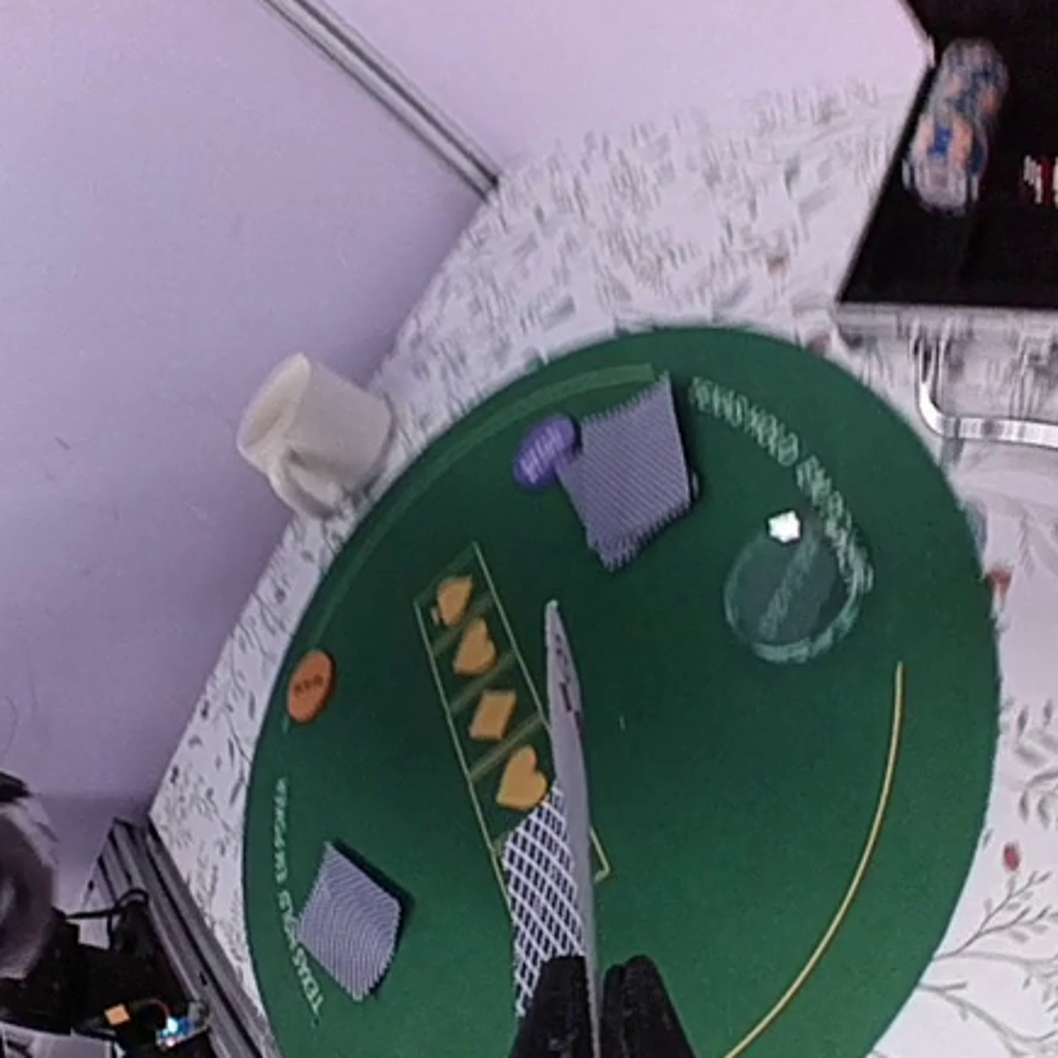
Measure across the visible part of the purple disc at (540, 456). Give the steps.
Real size ~ 4.8 cm
Endpoints: (521, 482), (571, 416)
Size in pixels = sqrt((571 - 521)**2 + (482 - 416)**2) = 83 px
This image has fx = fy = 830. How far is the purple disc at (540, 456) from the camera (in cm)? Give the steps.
Distance from the camera = focal length * real size / size in pixels = 830 * 4.8 / 83 = 48.0 cm
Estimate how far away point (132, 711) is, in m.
0.67
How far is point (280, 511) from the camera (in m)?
0.74
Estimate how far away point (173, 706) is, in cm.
69.9
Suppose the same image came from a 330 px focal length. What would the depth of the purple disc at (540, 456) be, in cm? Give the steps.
Distance from the camera = focal length * real size / size in pixels = 330 * 4.8 / 83 = 19.1 cm
